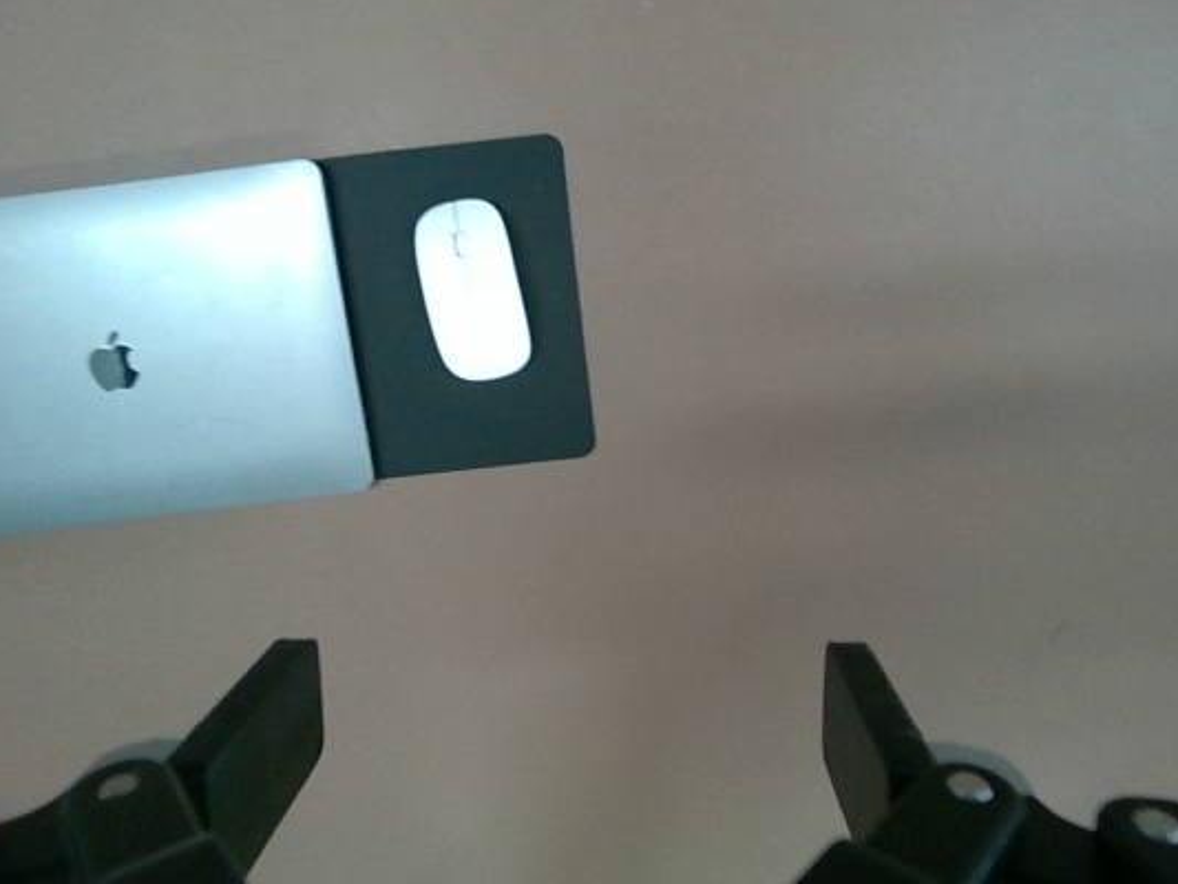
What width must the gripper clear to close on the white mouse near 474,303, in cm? My estimate is 6.1 cm.
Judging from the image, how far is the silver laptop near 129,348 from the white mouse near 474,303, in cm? roughly 22.0 cm
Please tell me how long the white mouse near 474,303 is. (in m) Approximately 0.113 m.
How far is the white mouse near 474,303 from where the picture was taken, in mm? 535 mm or so.
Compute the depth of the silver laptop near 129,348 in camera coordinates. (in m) Its depth is about 0.536 m.
